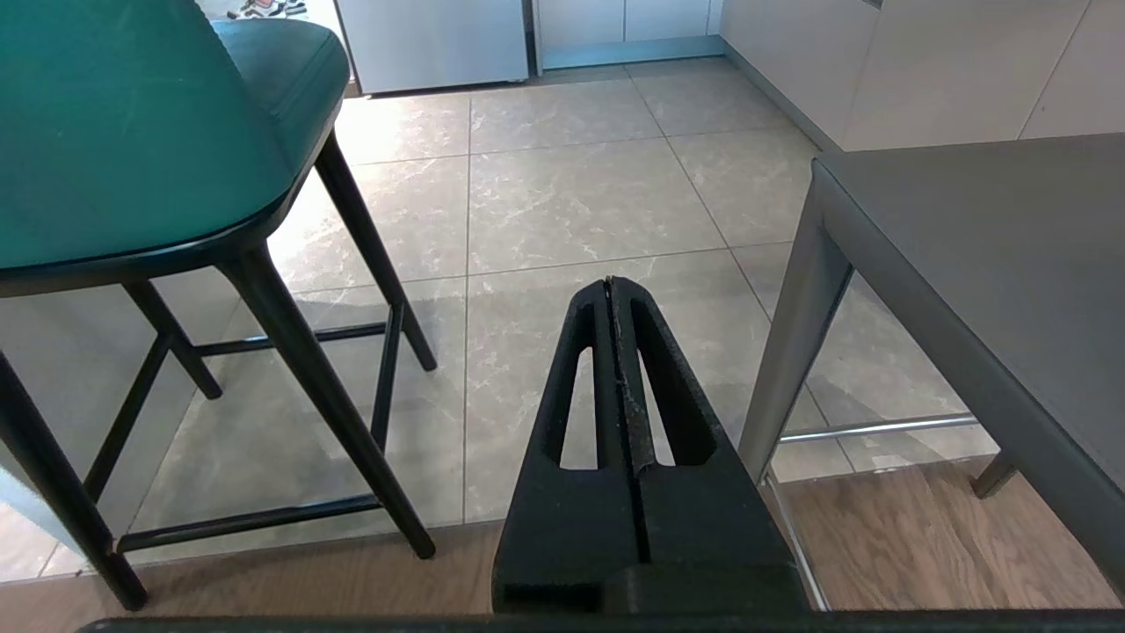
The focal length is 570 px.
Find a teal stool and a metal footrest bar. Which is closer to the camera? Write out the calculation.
Teal stool: pixel (170, 111), depth ~ 37.0 cm
Metal footrest bar: pixel (275, 517), depth ~ 71.6 cm
Compare the depths: 37.0 < 71.6
Closer: teal stool
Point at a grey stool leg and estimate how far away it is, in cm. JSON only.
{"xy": [251, 273], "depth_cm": 50.9}
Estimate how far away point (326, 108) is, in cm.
55.5
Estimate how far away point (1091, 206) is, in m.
0.370
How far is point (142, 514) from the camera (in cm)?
87.3
